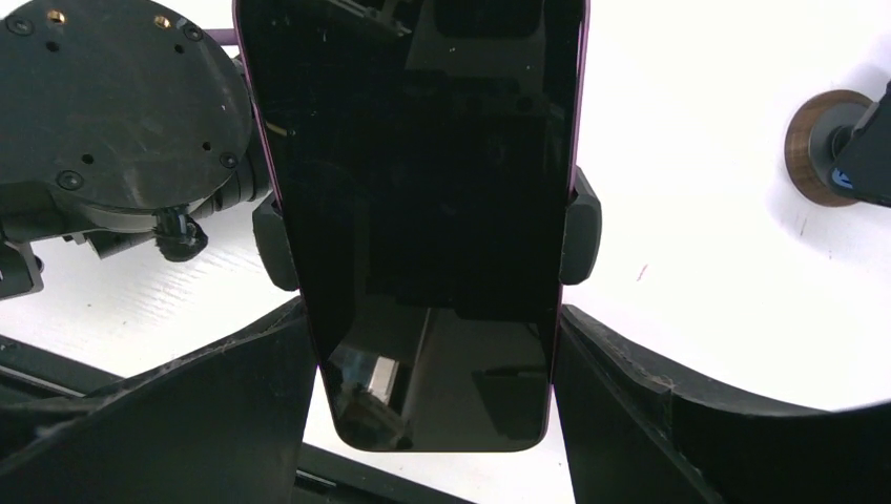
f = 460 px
How far would my fingertips travel in a straight line to get to the purple phone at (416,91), in centimetres? Just the number.
=> 7.6
